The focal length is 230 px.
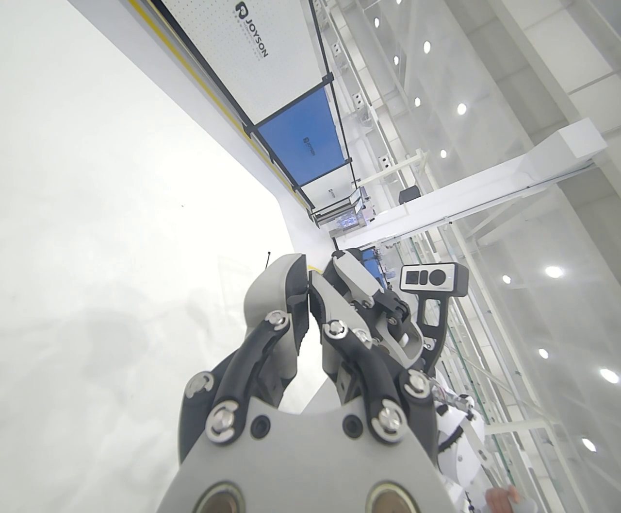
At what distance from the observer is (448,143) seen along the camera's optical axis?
11.508 ft

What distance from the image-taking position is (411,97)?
3.931 meters

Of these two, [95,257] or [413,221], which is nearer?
[95,257]

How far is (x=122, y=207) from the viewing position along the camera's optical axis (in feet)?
0.778

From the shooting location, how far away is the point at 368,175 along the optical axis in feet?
14.309

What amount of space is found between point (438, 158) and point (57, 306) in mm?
4895

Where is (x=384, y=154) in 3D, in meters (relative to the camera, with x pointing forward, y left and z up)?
(4.284, -1.608, 2.153)

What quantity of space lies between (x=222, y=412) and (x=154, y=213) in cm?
28.8

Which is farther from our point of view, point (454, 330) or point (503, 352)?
point (454, 330)

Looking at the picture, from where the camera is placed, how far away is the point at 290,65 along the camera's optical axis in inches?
69.19

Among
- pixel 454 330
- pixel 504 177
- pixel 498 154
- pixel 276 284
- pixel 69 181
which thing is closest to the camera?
pixel 276 284

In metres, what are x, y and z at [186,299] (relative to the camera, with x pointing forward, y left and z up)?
(0.278, 0.142, -0.041)

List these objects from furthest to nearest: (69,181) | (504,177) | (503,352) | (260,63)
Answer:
(503,352), (504,177), (260,63), (69,181)

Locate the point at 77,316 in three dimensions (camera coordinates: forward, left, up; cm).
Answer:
(16.9, 17.4, -3.9)

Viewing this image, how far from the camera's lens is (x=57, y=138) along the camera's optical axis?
0.630 ft

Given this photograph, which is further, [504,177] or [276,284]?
[504,177]

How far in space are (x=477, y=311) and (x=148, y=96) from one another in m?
5.214

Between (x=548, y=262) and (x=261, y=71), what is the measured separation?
3719 millimetres

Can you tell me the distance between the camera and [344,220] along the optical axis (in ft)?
12.772

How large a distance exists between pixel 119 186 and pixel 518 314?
477.3 cm

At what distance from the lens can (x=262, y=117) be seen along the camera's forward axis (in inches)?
84.63

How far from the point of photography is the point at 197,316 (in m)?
0.286

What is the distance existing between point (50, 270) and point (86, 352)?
0.222 ft
